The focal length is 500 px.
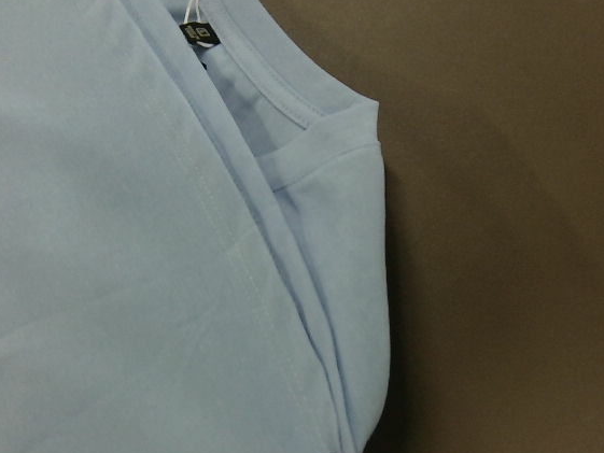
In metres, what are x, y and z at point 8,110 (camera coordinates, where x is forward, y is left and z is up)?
(0.249, 0.147, 0.058)

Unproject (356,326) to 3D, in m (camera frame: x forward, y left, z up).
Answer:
(0.185, -0.020, -0.037)

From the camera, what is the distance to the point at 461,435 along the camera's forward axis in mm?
207

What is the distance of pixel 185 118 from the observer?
0.23m

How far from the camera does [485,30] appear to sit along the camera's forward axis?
0.21 meters

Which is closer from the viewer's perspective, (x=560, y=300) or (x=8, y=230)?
(x=560, y=300)

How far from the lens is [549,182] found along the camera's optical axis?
20.7cm

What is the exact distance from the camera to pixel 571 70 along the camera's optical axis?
0.681 ft

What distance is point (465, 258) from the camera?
21.1 cm

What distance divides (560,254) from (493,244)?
0.03 metres

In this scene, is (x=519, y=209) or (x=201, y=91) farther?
(x=201, y=91)

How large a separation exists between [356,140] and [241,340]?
0.10 meters

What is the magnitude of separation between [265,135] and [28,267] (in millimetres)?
130

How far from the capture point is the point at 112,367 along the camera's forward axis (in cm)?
22.4

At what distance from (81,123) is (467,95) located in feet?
0.59

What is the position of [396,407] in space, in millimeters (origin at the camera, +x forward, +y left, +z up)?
(212, -40, -77)

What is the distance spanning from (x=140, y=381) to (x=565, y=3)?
0.807ft

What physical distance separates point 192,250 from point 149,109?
71 millimetres

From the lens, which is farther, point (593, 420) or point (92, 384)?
point (92, 384)

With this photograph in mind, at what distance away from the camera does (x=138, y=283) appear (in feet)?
0.74

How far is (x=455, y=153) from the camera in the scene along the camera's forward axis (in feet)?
0.70
